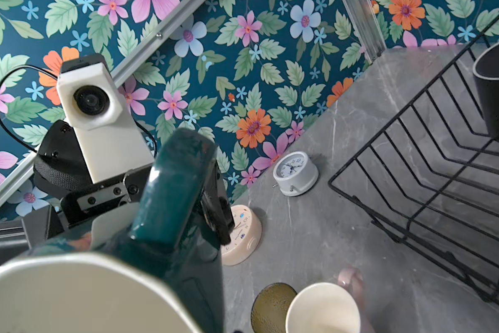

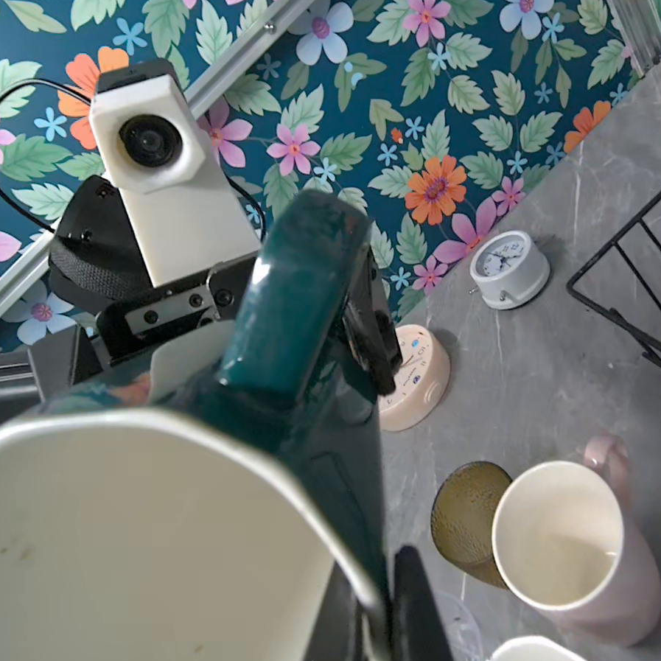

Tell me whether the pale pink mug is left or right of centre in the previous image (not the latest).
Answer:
right
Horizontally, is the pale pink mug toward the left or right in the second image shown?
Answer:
right
